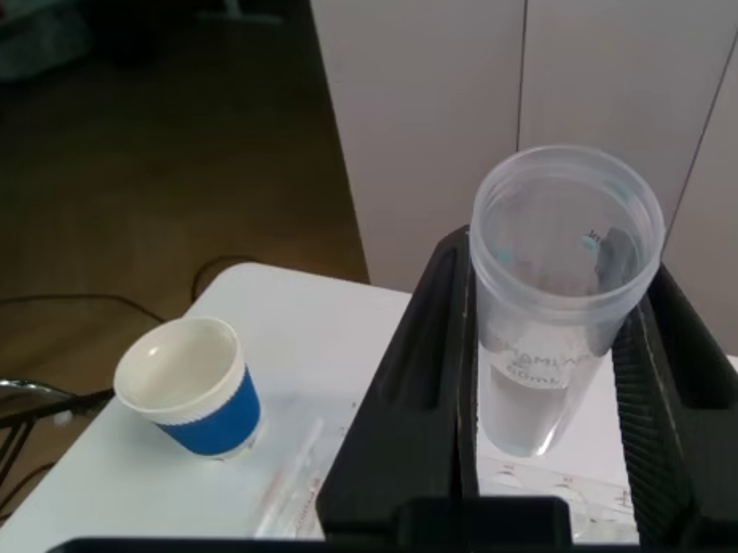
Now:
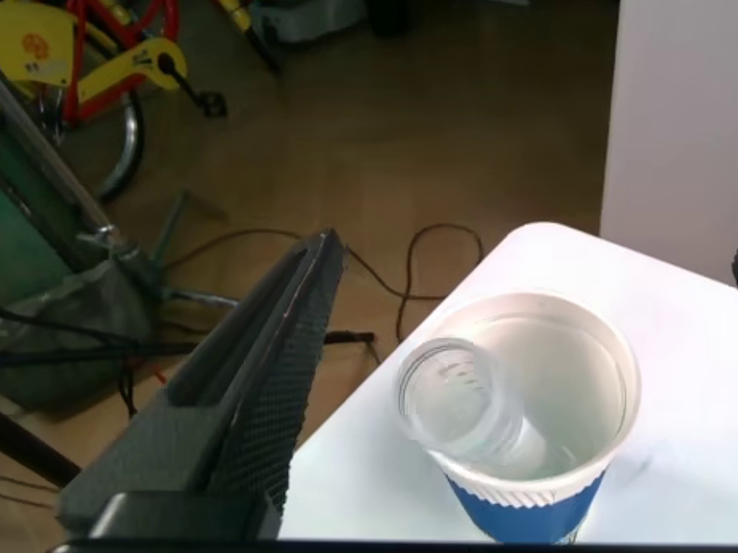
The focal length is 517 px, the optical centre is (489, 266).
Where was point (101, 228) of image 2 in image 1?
out of view
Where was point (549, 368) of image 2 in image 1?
[200, 357]
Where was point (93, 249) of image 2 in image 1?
out of view
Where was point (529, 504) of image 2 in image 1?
[190, 420]
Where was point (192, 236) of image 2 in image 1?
out of view
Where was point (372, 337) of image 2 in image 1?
hidden
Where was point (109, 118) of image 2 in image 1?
out of view
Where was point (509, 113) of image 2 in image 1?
[276, 138]
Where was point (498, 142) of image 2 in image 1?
[269, 168]
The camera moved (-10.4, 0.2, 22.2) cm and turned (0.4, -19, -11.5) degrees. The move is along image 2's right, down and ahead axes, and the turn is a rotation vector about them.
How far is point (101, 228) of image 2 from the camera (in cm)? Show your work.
In image 1: out of view, so can't triangulate
Depth ~ 109.6 cm
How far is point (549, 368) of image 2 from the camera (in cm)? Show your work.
In image 1: (200, 357)
Lens distortion: small
With the camera's turn undone = (200, 357) rotated by (-0.4, 19, 11.5) degrees = (384, 313)
Disparity in x = 384 - 549 = -165 px
Pixels from centre = 384 - 489 = -105 px
Depth = (focal length * move right - pixels from centre * move ahead) / disparity = (517 * (-10.4) - (-105) * 22.2) / (-165) = (-5376.8 - (-2331)) / (-165) = -3045.8 / (-165) = 18.5 cm
